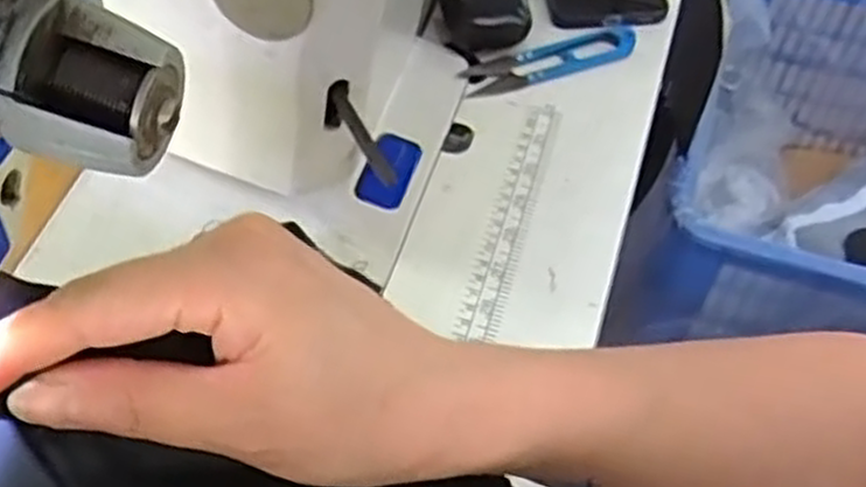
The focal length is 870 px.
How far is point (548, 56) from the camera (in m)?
0.563
